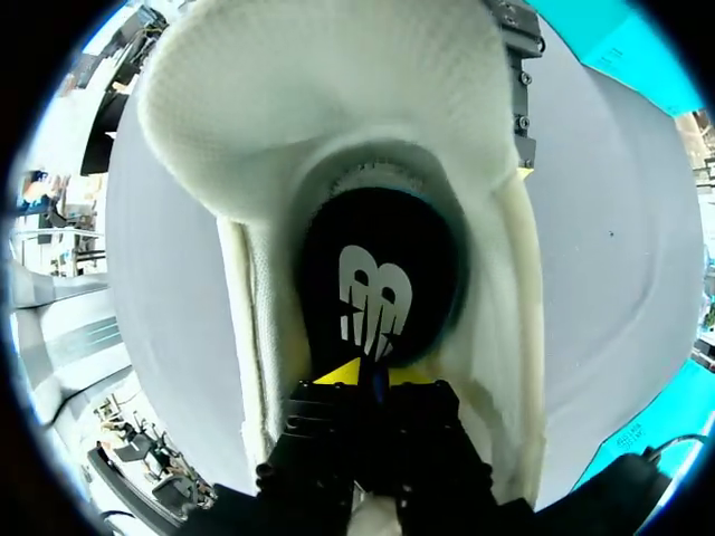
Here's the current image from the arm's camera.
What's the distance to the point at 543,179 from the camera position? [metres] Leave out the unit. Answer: 0.106
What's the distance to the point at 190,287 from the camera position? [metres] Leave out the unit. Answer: 0.147
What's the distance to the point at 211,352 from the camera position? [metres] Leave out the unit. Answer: 0.153
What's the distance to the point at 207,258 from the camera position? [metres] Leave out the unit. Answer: 0.140
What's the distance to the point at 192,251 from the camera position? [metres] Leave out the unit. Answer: 0.142
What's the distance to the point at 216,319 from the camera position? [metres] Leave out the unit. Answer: 0.147
